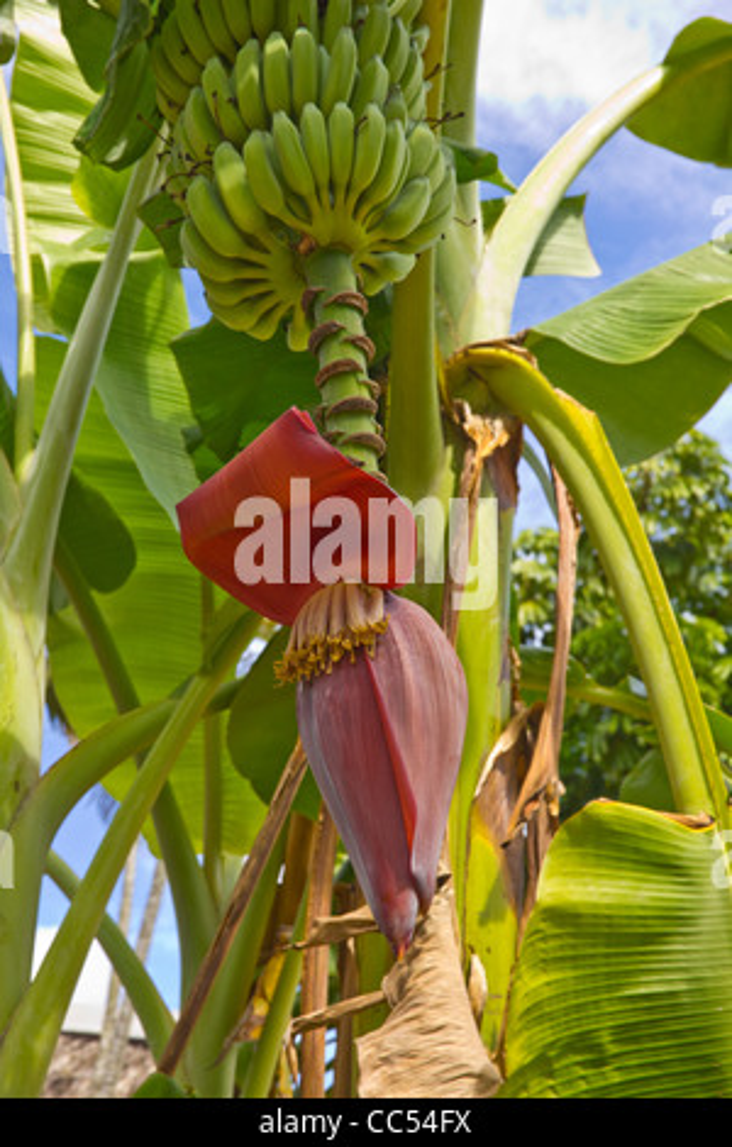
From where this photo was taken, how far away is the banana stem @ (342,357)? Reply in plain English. The estimated depth of the banana stem @ (342,357) from the camera is 4 feet.
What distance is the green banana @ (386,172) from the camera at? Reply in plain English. In this image, the depth of the green banana @ (386,172) is roughly 5 feet.
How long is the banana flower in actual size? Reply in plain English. End to end, the banana flower spans about 1 foot.
